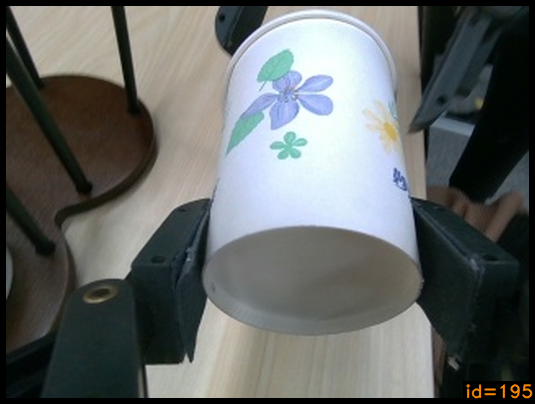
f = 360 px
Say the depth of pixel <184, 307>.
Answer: 7.0 cm
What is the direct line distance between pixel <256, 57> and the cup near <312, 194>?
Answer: 5.2 cm
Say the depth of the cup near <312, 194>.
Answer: 6.6 cm
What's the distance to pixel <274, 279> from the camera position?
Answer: 7.7 cm
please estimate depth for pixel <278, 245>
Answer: 6.8 cm
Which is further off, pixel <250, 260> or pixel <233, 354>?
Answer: Pixel <233, 354>
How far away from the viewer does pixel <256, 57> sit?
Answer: 9.9 cm
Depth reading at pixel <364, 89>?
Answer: 8.5 cm
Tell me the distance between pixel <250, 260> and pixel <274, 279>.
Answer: 0.9 cm
